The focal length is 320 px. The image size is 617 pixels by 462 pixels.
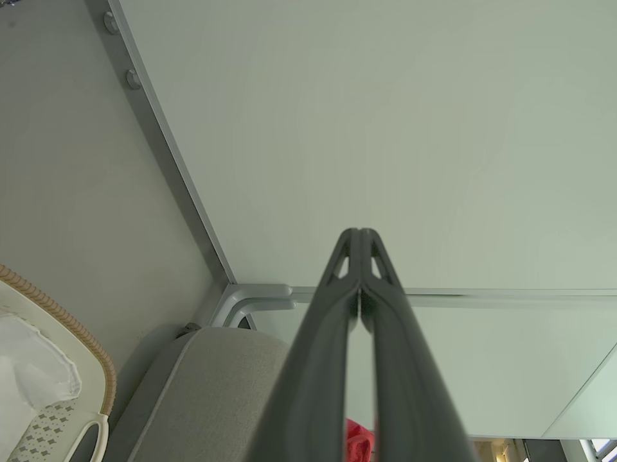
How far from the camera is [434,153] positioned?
564 mm

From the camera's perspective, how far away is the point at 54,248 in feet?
1.700

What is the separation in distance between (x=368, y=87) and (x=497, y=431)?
1.396 metres

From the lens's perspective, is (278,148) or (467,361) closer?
(278,148)

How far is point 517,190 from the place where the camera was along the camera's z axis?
568 mm

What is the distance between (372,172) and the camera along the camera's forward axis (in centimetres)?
61.7

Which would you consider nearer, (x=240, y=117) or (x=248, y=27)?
(x=248, y=27)

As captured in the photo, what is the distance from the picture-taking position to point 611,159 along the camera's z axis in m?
0.486

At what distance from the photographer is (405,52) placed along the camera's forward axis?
1.549ft

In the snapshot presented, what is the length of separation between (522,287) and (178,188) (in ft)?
2.902

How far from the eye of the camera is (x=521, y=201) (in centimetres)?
57.9

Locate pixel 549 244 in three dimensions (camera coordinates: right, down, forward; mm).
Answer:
(531, 32, 626)

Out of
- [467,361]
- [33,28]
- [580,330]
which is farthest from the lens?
[467,361]

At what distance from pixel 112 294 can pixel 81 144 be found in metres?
0.270

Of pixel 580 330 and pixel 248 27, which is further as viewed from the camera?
pixel 580 330

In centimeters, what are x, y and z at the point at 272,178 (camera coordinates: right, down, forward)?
(-7.5, -11.1, 67.5)

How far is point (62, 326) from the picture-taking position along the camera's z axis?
381 mm

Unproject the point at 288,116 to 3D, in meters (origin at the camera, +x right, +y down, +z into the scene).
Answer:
(-0.035, -0.213, 0.582)

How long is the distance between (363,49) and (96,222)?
0.544 metres

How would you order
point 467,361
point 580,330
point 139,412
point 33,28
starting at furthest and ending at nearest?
1. point 467,361
2. point 580,330
3. point 139,412
4. point 33,28

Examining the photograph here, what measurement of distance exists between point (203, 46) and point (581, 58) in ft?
1.995

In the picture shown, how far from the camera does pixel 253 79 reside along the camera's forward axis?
1.817ft

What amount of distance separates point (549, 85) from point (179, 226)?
817 mm
